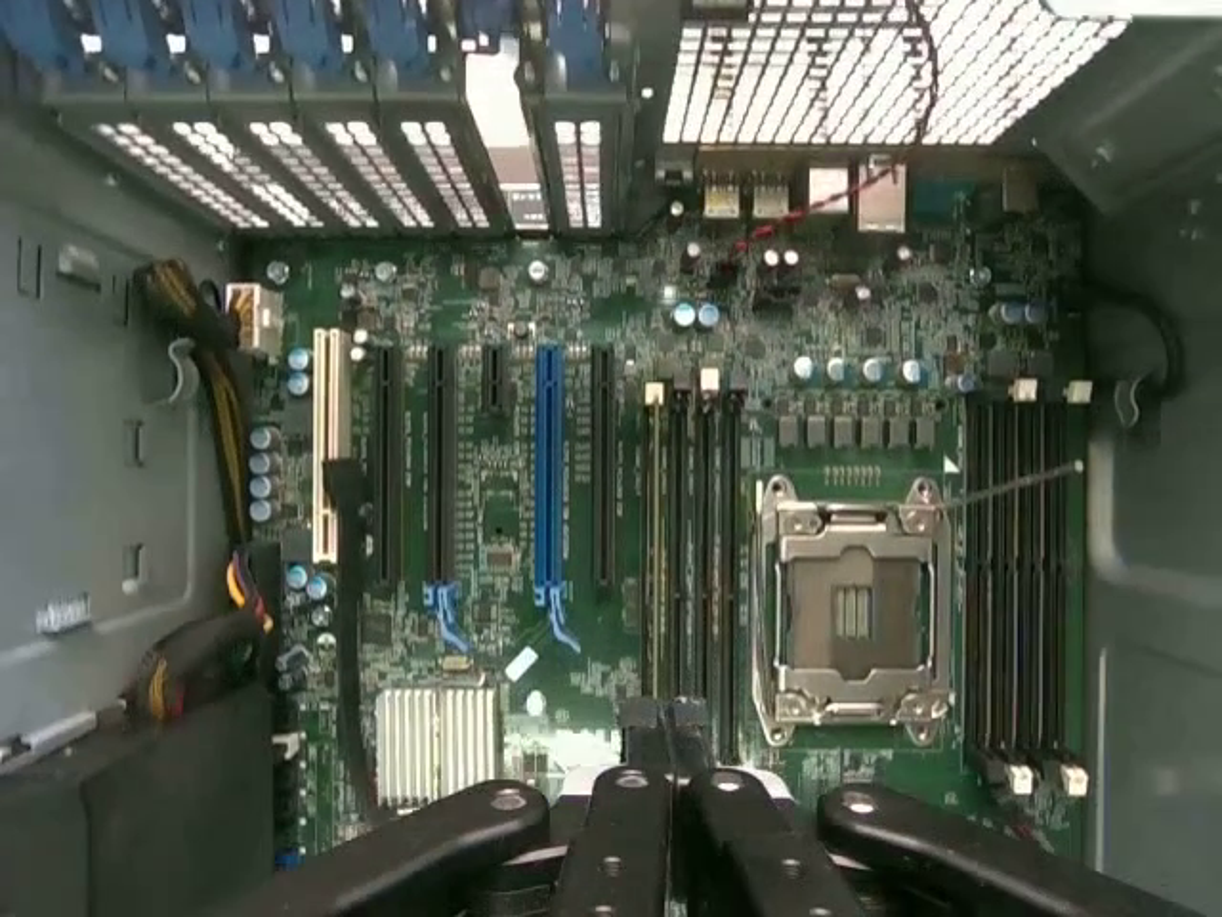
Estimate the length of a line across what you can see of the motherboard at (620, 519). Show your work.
Physical span ≈ 31.9 cm
Edges: (255, 520), (1084, 518)
Span in the image = √((1084 - 255)² + (520 - 518)²) = 829 px
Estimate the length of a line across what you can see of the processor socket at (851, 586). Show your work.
Physical span ≈ 8.3 cm
Edges: (851, 505), (851, 723)
Span in the image = 723 - 505 = 218 px
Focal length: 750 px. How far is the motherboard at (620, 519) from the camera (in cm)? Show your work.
Depth = focal length · physical span / span in the image = 750 · 31.9 / 829 = 28.9 cm
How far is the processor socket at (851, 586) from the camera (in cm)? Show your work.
Depth = focal length · physical span / span in the image = 750 · 8.3 / 218 = 28.6 cm
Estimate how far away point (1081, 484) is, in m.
0.291
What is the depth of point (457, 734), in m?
0.282
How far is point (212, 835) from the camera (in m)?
0.226
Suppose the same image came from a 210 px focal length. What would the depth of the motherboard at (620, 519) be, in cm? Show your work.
Depth = focal length · physical span / span in the image = 210 · 31.9 / 829 = 8.1 cm
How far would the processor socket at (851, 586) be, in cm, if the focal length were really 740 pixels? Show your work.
Depth = focal length · physical span / span in the image = 740 · 8.3 / 218 = 28.2 cm
